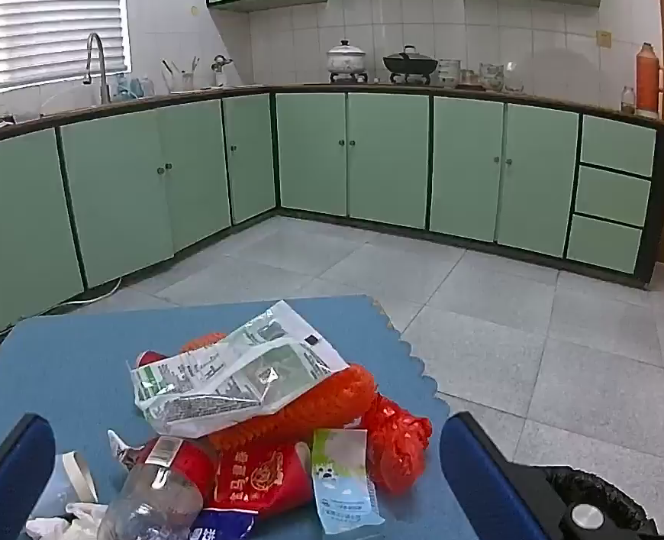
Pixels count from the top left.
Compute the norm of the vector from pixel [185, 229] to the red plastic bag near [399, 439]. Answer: 197.5cm
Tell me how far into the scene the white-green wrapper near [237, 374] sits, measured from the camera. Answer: 36.1cm
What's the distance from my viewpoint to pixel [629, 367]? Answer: 137.9cm
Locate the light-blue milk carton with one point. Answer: [346, 489]
